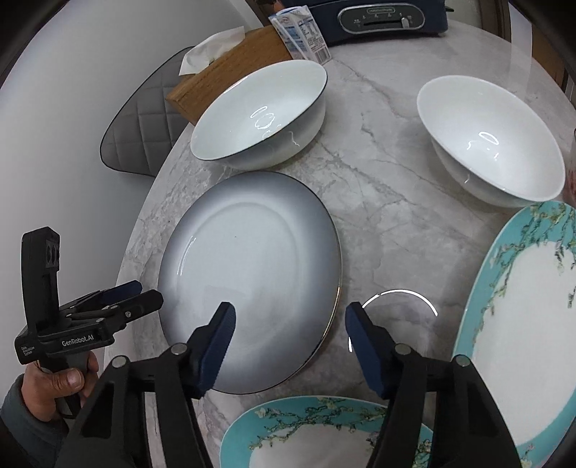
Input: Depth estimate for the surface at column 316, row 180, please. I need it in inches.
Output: 7.8 in.
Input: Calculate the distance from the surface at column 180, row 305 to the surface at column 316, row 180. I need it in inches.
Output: 7.4 in.
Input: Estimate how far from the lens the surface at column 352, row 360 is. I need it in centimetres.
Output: 14.0 cm.
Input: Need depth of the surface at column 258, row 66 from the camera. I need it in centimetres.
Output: 26.5 cm.
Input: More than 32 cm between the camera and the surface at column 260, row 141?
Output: No.
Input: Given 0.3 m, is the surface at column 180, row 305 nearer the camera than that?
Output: Yes.
